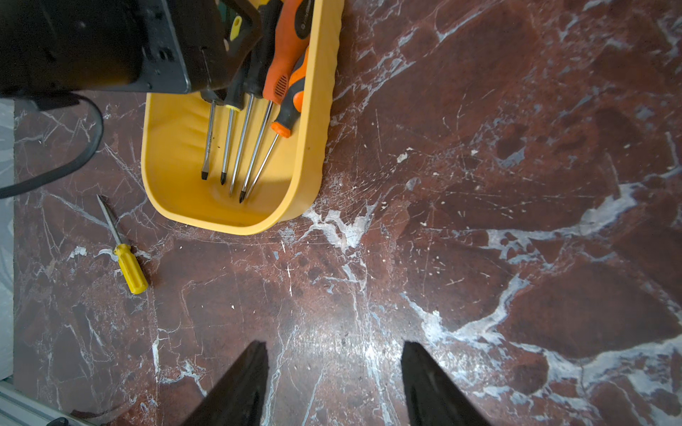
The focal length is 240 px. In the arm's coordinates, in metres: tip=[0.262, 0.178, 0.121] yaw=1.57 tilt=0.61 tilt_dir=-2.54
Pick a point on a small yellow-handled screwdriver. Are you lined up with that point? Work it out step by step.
Small yellow-handled screwdriver: pixel (130, 265)
Going straight down, the gripper lands at: (384, 283)
Error right in the image ≈ -0.314 m
Error up in the image ≈ -0.006 m (measured parallel to the ground, though from here the point appears above the landing spot)
Image right, in the arm's axes = (cos(yaw), sin(yaw)) = (cos(1.57), sin(1.57)) = (0.001, 1.000)
Image up, in the arm's axes = (-sin(yaw), cos(yaw)) = (-1.000, 0.001)
Move = error right × image right + error up × image up = -0.314 × (0.001, 1.000) + (-0.006) × (-1.000, 0.001) = (0.006, -0.314) m
Goal = tip + move = (0.262, 0.178) + (0.006, -0.314) = (0.268, -0.136) m
Length of the move = √(0.006² + (-0.314)²) = 0.314 m
Lined up (within 0.02 m)? 0.314 ≥ 0.02, so no
